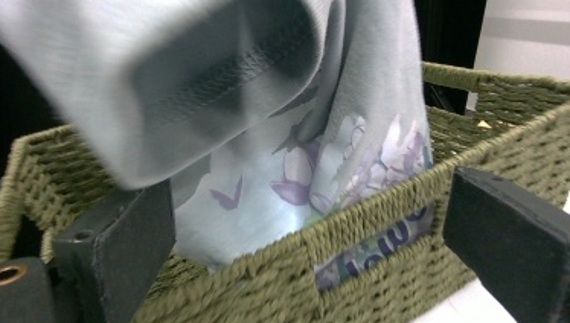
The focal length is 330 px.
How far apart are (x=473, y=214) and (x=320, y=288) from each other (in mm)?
101

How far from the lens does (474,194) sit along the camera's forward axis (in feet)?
0.28

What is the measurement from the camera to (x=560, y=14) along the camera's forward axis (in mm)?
1149

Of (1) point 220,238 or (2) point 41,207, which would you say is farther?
(2) point 41,207

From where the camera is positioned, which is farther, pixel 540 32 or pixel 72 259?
pixel 540 32

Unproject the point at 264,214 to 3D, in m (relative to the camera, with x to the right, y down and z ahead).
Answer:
(-0.010, 0.026, 0.167)

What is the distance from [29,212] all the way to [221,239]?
0.17 m

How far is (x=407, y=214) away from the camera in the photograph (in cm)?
16.6

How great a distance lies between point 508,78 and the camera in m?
0.26

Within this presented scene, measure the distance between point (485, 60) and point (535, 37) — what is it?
0.20m

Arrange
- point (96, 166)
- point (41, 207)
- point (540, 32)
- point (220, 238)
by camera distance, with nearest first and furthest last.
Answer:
point (220, 238) < point (41, 207) < point (96, 166) < point (540, 32)

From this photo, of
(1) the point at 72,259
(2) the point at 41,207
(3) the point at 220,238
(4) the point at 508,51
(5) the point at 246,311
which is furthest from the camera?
(4) the point at 508,51

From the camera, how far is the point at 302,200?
167 millimetres

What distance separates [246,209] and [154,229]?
3.20 inches

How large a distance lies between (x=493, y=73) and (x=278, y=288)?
10.05 inches

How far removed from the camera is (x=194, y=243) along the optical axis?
0.537 ft

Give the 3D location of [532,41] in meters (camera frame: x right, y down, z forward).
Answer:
(0.925, -0.447, 1.240)

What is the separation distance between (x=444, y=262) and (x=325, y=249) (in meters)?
0.10

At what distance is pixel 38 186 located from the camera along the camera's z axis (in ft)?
0.90

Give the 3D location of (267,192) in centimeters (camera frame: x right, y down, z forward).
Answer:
(-0.9, 1.6, 16.6)

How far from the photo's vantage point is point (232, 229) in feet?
0.54

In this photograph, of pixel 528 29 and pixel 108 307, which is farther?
pixel 528 29

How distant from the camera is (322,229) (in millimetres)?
145
